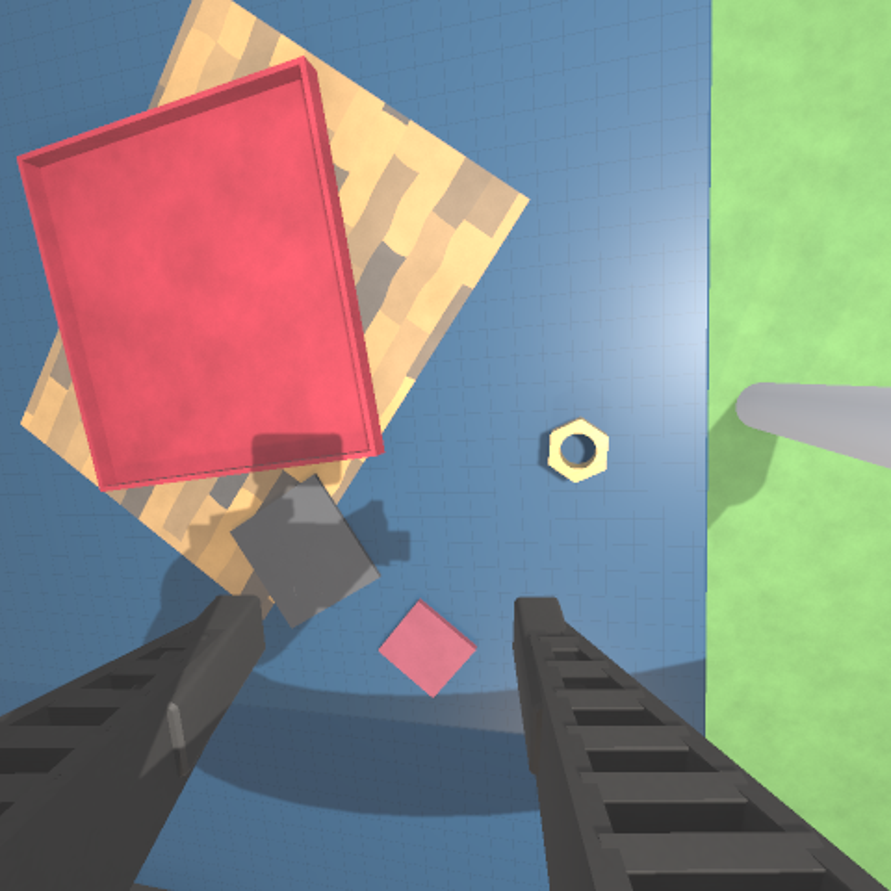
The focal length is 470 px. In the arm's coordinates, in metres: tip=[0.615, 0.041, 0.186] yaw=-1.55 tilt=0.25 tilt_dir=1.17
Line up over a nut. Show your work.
Nut: pixel (578, 468)
Going straight down, the gripper lands at: (530, 437)
Offset right in the image ≈ 0.035 m
Offset up in the image ≈ -0.018 m
Image right, in the arm's axes = (cos(yaw), sin(yaw)) = (cos(-1.55), sin(-1.55)) = (0.021, -1.000)
Image up, in the arm's axes = (-sin(yaw), cos(yaw)) = (1.000, 0.021)
Move = offset right × image right + offset up × image up = 0.035 × (0.021, -1.000) + (-0.018) × (1.000, 0.021) = (-0.017, -0.035) m
New position = tip + move = (0.615, 0.041) + (-0.017, -0.035) = (0.598, 0.006) m
Distance to move = √((-0.017)² + (-0.035)²) = 0.039 m
Lined up before moving (within 0.02 m)? 0.039 ≥ 0.02, so no
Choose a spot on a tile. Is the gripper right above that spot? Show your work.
Tile: pixel (427, 648)
Going straight down, the gripper lands at: (530, 437)
Offset right in the image ≈ -0.077 m
Offset up in the image ≈ -0.176 m
Image right, in the arm's axes = (cos(yaw), sin(yaw)) = (cos(-1.55), sin(-1.55)) = (0.021, -1.000)
Image up, in the arm's axes = (-sin(yaw), cos(yaw)) = (1.000, 0.021)
Move = offset right × image right + offset up × image up = -0.077 × (0.021, -1.000) + (-0.176) × (1.000, 0.021) = (-0.178, 0.073) m
New position = tip + move = (0.615, 0.041) + (-0.178, 0.073) = (0.437, 0.114) m
Distance to move = √((-0.178)² + 0.073²) = 0.192 m
Lined up (within 0.02 m)? 0.192 ≥ 0.02, so no
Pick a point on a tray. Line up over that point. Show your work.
Tray: pixel (206, 284)
Going straight down, the gripper lands at: (530, 437)
Offset right in the image ≈ -0.265 m
Offset up in the image ≈ 0.113 m
Image right, in the arm's axes = (cos(yaw), sin(yaw)) = (cos(-1.55), sin(-1.55)) = (0.021, -1.000)
Image up, in the arm's axes = (-sin(yaw), cos(yaw)) = (1.000, 0.021)
Move = offset right × image right + offset up × image up = -0.265 × (0.021, -1.000) + 0.113 × (1.000, 0.021) = (0.107, 0.267) m
New position = tip + move = (0.615, 0.041) + (0.107, 0.267) = (0.722, 0.308) m
Distance to move = √(0.107² + 0.267²) = 0.288 m
Lined up before moving (within 0.02 m)? 0.288 ≥ 0.02, so no
